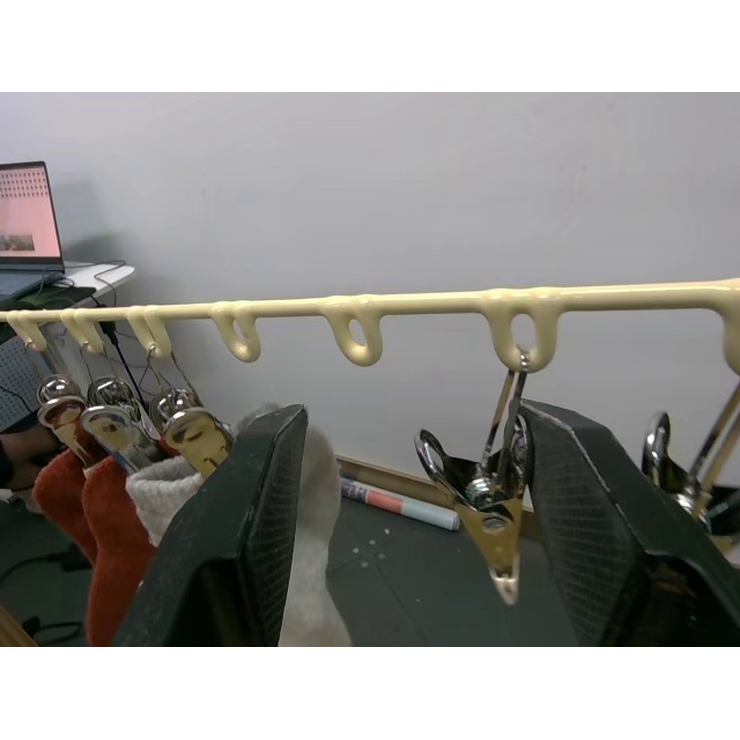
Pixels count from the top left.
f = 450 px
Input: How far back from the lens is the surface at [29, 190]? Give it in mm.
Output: 935mm
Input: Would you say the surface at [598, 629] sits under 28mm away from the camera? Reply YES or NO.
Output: NO
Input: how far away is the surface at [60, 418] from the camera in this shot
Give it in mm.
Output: 167mm
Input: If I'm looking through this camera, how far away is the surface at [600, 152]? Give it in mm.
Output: 643mm
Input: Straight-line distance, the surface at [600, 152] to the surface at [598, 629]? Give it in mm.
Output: 735mm
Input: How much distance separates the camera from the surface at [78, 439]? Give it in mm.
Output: 172mm
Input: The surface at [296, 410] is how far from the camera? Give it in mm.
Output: 100mm
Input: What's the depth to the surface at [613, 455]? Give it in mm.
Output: 73mm
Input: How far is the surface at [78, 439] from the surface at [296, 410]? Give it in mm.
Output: 122mm
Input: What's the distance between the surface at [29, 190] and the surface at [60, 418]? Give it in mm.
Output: 1050mm
